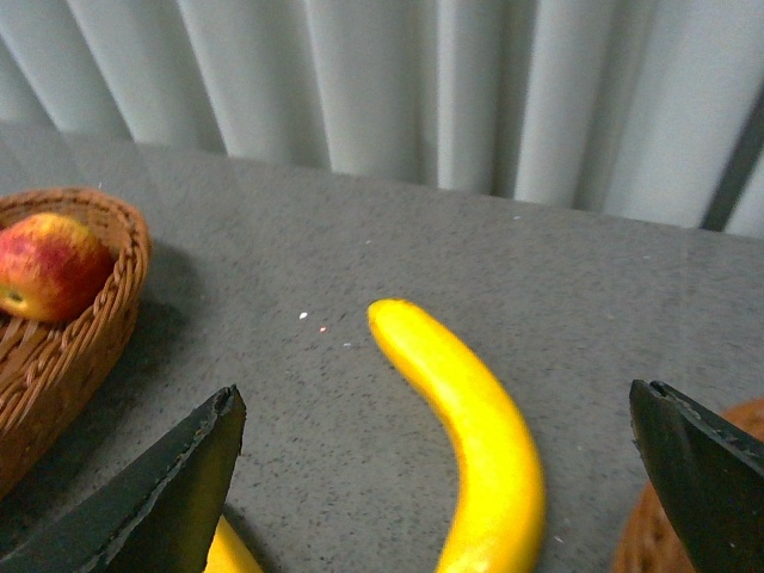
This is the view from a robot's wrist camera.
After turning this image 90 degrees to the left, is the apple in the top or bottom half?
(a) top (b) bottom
b
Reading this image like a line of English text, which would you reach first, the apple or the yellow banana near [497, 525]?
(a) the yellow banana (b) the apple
b
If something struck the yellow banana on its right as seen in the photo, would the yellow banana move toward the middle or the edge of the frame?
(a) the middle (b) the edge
a
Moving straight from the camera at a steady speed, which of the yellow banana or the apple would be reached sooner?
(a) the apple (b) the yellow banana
b
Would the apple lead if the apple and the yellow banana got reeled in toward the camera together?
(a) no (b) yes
a
